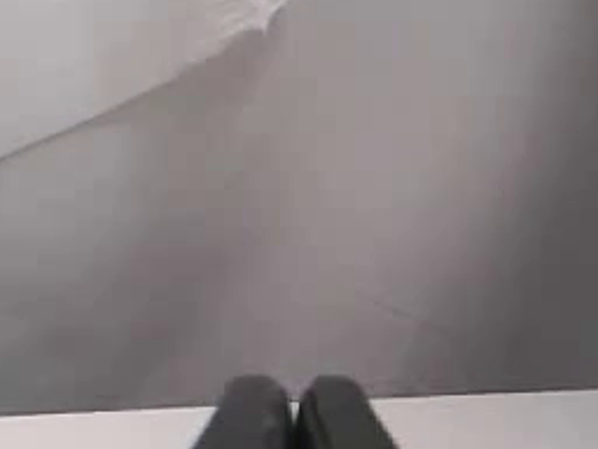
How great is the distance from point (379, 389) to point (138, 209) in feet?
0.855

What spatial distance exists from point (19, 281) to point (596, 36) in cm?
50.5

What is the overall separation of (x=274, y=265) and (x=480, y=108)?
8.30 inches

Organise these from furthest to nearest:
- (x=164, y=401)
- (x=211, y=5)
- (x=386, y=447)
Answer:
(x=164, y=401), (x=211, y=5), (x=386, y=447)

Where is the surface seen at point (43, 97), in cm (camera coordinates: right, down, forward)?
(-19.8, -9.9, 88.6)

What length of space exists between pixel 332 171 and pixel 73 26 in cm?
23.5

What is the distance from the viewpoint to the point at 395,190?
3.096 feet

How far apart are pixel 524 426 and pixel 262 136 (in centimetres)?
33.3

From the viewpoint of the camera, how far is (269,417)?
104 mm

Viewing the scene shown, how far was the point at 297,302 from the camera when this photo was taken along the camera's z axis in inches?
37.95

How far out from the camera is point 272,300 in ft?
3.152

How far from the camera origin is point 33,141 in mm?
895

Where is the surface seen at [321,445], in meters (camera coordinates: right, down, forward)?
(0.002, 0.019, 0.102)

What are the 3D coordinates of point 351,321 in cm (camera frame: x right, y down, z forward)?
(4.4, 8.2, 97.4)

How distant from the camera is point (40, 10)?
2.842ft

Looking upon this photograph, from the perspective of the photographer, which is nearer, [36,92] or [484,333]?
[36,92]

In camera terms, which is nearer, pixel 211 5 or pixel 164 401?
pixel 211 5

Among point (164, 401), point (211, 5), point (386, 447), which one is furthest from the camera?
point (164, 401)

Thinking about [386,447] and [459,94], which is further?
[459,94]

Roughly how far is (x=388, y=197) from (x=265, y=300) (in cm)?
13.4

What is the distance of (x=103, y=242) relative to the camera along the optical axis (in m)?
0.928

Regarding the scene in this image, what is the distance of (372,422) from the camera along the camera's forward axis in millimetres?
103

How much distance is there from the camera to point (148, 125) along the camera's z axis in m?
0.903
